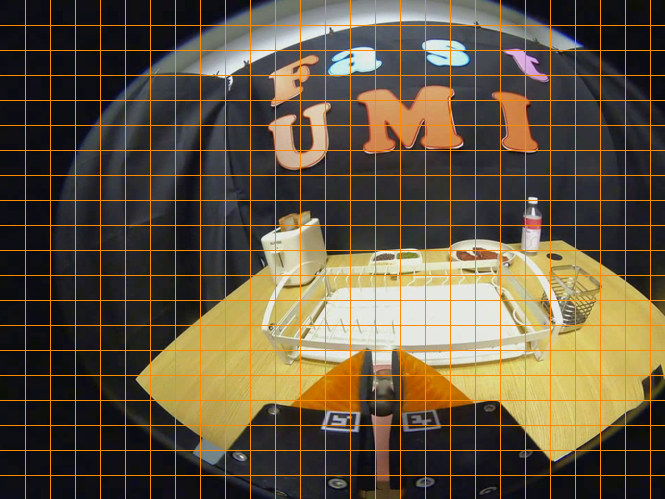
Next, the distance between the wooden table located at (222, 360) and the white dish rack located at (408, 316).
approx 14.4in

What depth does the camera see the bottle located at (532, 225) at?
It's roughly 17.6in from the lens.

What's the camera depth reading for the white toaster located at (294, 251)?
About 22.3in from the camera.

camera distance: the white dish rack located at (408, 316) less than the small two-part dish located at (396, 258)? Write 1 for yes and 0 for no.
1

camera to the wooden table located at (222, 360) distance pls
13.3in.

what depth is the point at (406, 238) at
It's 31.2in away.

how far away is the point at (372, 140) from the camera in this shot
27.7in from the camera.

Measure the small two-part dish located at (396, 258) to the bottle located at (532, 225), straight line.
The distance is about 16.8in.

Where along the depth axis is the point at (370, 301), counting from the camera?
Depth: 17.8in.

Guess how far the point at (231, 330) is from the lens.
Around 17.3in.

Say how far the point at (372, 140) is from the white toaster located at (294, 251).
Roughly 20.3in in a straight line.

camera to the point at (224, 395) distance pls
Estimated at 9.9in.

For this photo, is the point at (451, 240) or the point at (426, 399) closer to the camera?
The point at (426, 399) is closer.

